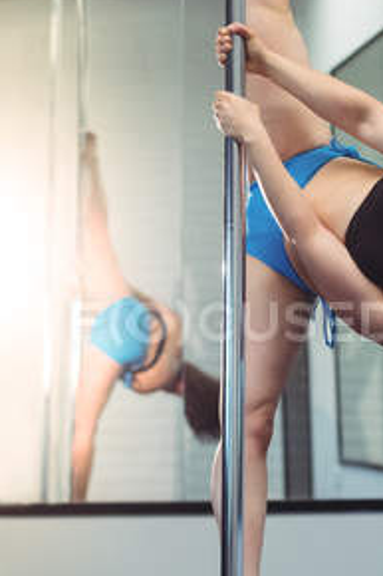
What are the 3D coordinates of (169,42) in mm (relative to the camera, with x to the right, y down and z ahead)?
(-68, -757, 3977)

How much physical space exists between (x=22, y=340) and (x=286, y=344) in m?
1.38

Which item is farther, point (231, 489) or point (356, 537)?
point (356, 537)

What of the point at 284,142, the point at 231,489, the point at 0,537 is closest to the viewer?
the point at 231,489

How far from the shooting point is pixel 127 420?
13.0 feet

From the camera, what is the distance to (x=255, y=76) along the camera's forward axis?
111 inches

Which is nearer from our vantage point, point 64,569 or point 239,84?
point 239,84

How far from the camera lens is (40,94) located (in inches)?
156

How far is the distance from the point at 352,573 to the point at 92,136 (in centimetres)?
156

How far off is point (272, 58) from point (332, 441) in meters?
1.87

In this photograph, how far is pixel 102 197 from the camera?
3.96 metres

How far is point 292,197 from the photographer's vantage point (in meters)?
2.30

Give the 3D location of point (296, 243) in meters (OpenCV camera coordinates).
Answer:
(0.19, -0.08, 2.38)

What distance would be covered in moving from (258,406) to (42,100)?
1561mm

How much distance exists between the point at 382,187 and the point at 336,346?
64.5 inches

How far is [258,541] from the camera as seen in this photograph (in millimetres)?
2716

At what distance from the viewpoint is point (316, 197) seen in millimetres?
2581

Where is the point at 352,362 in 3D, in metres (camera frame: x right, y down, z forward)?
(0.50, 0.23, 4.04)

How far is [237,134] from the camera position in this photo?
7.31ft

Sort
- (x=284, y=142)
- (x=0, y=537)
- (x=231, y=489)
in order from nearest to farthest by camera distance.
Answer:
(x=231, y=489)
(x=284, y=142)
(x=0, y=537)

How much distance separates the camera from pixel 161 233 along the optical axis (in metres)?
3.97

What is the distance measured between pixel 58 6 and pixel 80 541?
1.62 m
